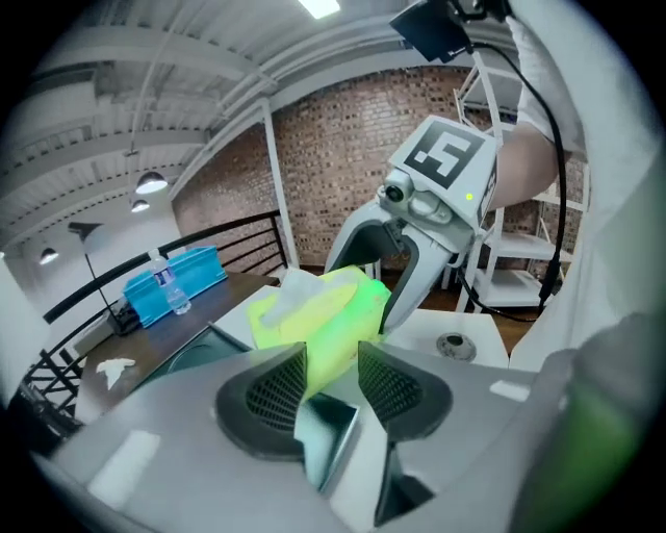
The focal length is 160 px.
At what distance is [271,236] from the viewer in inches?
92.74

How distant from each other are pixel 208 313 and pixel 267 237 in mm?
2191

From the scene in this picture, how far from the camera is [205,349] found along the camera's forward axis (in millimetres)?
173

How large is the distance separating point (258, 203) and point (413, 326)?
107.69 inches

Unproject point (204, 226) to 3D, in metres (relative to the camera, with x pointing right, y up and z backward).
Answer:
(-3.299, 1.001, -3.296)

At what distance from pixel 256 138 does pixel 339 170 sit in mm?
1520

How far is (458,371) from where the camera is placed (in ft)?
0.17

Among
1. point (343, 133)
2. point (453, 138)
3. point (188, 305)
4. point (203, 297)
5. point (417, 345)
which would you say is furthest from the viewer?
point (343, 133)

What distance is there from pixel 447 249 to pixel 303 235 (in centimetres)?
221.9

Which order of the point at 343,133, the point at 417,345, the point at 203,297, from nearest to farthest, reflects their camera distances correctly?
the point at 417,345 < the point at 203,297 < the point at 343,133

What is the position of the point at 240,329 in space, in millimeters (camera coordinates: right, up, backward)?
(-211, -146, -313)

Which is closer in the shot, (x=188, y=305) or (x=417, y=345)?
(x=417, y=345)

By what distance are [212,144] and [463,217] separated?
4090 millimetres

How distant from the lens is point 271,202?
224.1 centimetres

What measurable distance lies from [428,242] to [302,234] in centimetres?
220.6

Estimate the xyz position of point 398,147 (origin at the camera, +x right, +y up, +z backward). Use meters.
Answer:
(0.669, 1.229, -1.338)

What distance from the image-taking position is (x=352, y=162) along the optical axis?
1.57 m

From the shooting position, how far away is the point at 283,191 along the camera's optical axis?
2.00m

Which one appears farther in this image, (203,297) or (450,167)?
(203,297)

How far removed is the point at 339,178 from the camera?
169.9 centimetres

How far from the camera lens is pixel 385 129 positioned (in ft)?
4.27

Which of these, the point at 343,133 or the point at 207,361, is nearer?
the point at 207,361

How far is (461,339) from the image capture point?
20.9cm
